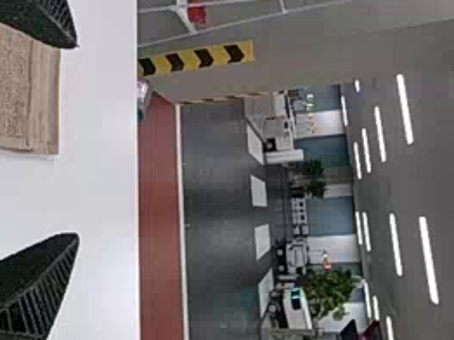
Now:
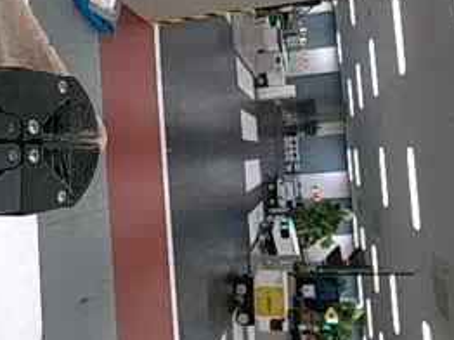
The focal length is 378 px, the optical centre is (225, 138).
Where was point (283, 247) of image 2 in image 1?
[294, 319]
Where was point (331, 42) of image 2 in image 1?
[336, 105]
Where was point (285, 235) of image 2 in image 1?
[296, 306]
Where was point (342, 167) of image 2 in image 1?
[351, 230]
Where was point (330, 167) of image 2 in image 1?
[338, 230]
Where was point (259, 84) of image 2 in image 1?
[267, 148]
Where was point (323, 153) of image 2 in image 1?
[330, 215]
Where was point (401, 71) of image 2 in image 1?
[408, 141]
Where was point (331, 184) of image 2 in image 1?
[340, 248]
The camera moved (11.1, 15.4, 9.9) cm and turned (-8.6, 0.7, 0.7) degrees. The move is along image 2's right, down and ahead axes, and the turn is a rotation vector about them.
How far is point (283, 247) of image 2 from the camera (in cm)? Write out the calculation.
Match in image 1: (294, 319)
Lens distortion: small
With the camera's turn undone = (294, 319) rotated by (8.6, -0.7, -0.7) degrees = (287, 252)
Parallax in y = 252 − 247 = 5 px, too small to triangulate
Estimated depth ≈ 688.9 cm
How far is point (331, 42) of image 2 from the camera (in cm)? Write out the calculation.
Match in image 1: (336, 105)
Lens distortion: small
With the camera's turn undone = (336, 105) rotated by (8.6, -0.7, -0.7) degrees = (333, 45)
Parallax in y = 45 − 42 = 3 px, too small to triangulate
Estimated depth ≈ 1043.9 cm
